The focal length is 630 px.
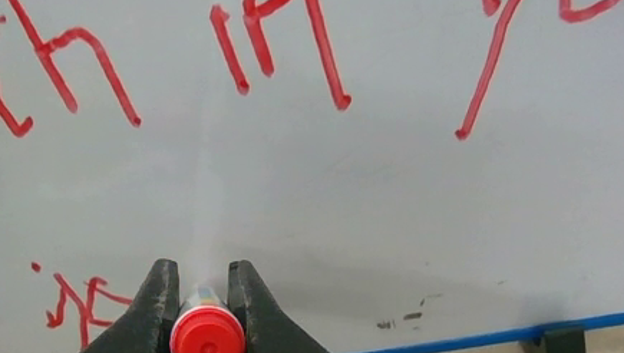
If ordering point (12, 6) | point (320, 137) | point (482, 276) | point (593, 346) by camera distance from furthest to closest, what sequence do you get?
point (593, 346)
point (482, 276)
point (320, 137)
point (12, 6)

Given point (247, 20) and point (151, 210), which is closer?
point (247, 20)

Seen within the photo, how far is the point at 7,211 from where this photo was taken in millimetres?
183

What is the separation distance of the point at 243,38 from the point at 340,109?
3.4 cm

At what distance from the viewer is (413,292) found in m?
0.217

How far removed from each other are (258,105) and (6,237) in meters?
0.094

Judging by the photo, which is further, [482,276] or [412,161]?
[482,276]

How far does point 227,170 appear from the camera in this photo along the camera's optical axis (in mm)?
181

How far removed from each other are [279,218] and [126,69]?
65 mm

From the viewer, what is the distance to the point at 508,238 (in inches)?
8.12

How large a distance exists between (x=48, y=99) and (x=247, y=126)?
2.18 inches

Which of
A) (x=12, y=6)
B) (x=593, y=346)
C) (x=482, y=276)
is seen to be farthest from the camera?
(x=593, y=346)

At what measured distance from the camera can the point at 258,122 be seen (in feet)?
0.569

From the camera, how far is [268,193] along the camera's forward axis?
7.40 inches

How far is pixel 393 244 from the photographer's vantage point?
0.670ft

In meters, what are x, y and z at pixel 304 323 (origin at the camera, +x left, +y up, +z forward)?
(0.003, -0.053, 0.223)

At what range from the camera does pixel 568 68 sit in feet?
0.566

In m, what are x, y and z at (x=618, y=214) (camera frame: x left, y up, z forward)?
(-0.091, -0.012, 0.204)

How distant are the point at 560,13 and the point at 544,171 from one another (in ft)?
0.157

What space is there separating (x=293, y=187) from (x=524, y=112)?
0.216ft

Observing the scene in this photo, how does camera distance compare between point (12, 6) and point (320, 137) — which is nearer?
point (12, 6)

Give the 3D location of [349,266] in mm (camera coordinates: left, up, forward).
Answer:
(-11, -30, 208)

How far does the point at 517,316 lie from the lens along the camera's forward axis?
228 mm
